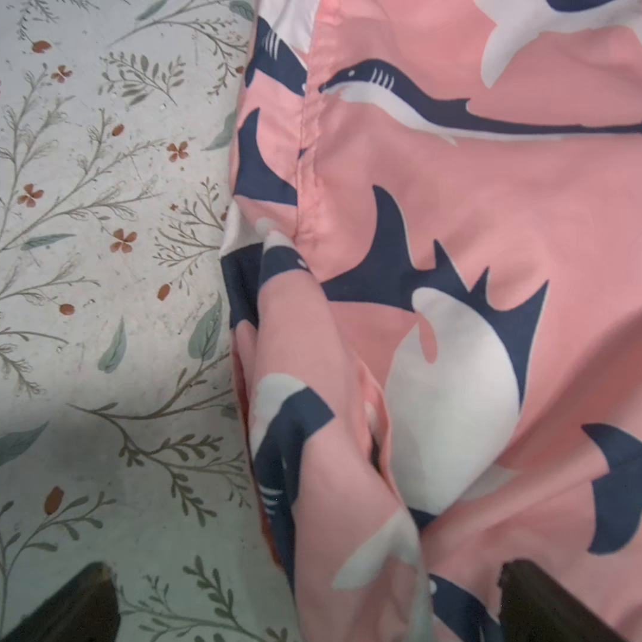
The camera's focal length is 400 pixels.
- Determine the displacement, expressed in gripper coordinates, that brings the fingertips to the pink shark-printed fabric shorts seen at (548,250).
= Right by 8.2 cm; up by 5.6 cm; forward by 7.1 cm.
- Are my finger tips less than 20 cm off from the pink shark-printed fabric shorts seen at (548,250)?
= Yep.
